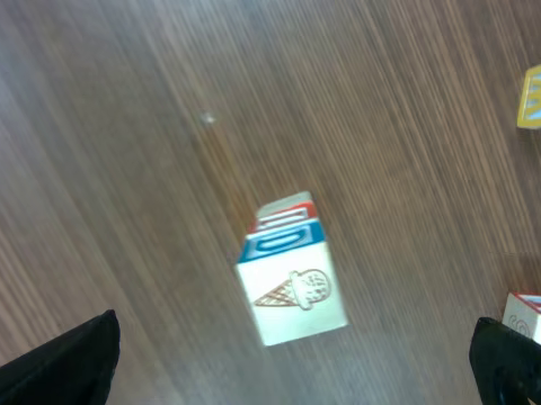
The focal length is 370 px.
- The surface at (262,369) is how far from the camera? In mm, please.
- 223 millimetres
- Say the depth of the surface at (516,134). In mm, please.
- 188 millimetres
- Is the surface at (351,207) at less than 300 millimetres from the camera?
- Yes
- From this vantage point, how far off is the surface at (306,251)? In mm, please.
- 113 millimetres
